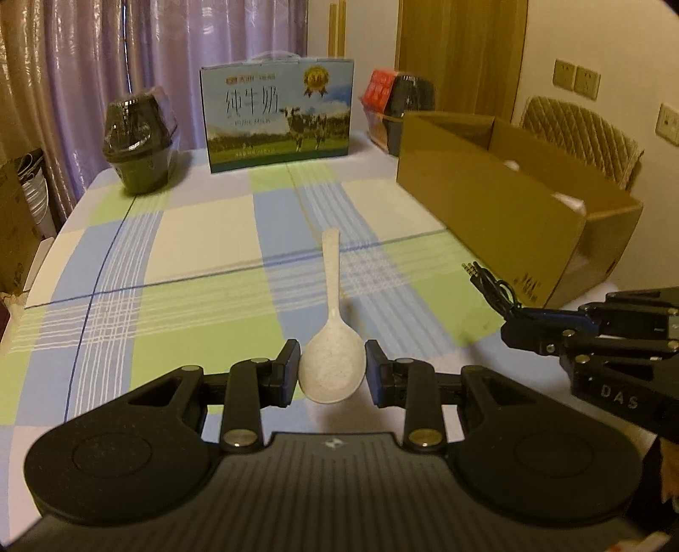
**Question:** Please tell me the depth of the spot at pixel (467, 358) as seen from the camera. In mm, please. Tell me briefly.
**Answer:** From the viewpoint of this photo, the spot at pixel (467, 358) is 259 mm away.

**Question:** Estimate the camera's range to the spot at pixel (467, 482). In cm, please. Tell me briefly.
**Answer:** Looking through the camera, the spot at pixel (467, 482) is about 4.5 cm away.

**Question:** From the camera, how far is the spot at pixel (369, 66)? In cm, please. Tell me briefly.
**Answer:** From the lens, the spot at pixel (369, 66) is about 78.5 cm away.

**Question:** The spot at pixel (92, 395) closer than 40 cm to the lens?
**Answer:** Yep

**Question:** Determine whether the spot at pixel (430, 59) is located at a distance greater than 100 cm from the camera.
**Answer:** Nope

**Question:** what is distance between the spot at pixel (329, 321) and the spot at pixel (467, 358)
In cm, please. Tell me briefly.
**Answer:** Going straight from the spot at pixel (329, 321) to the spot at pixel (467, 358) covers 15.6 cm.

